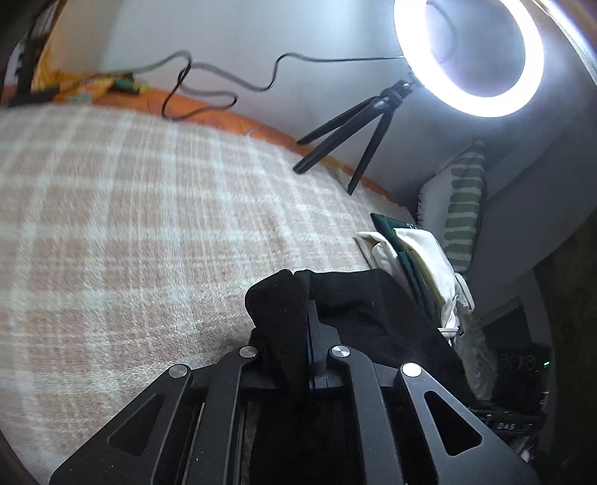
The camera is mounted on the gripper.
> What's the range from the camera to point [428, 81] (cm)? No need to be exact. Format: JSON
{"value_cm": 21}
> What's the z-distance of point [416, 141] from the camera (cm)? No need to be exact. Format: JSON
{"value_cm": 47}
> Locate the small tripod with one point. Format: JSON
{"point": [358, 123]}
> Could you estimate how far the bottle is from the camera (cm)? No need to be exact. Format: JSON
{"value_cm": null}
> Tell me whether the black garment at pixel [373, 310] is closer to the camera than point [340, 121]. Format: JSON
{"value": true}
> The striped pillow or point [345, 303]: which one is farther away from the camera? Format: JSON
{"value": "striped pillow"}
